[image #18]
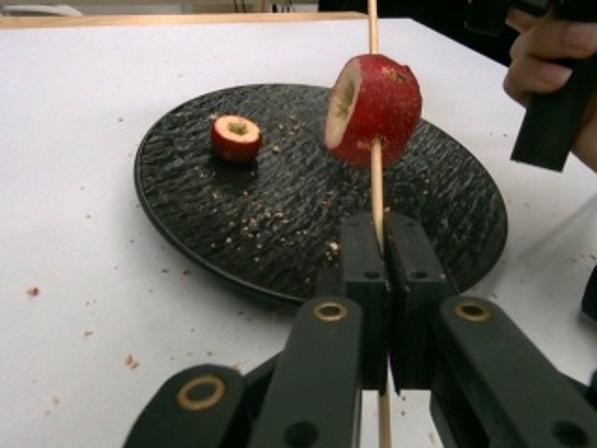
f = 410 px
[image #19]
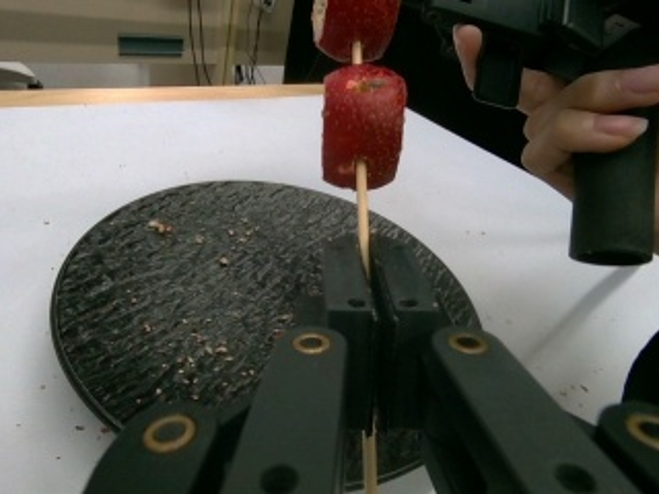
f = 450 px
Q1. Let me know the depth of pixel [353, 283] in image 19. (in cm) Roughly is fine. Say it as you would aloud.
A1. Nine centimetres.

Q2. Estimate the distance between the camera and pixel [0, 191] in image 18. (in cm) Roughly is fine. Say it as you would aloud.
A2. Twenty-two centimetres.

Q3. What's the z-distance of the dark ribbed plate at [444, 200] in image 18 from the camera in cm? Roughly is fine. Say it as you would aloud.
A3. Twenty-four centimetres.

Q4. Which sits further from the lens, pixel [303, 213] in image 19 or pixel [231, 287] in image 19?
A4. Pixel [303, 213] in image 19.

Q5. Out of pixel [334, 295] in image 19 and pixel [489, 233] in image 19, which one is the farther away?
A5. Pixel [489, 233] in image 19.

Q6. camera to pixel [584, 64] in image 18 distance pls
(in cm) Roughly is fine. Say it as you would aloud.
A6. Sixteen centimetres.

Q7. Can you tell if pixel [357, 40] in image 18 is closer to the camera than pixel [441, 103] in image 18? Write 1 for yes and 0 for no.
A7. 0

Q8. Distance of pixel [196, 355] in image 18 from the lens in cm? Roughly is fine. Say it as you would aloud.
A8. Sixteen centimetres.

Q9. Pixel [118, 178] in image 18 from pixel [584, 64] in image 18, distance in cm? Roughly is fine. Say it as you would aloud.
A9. Twenty-four centimetres.

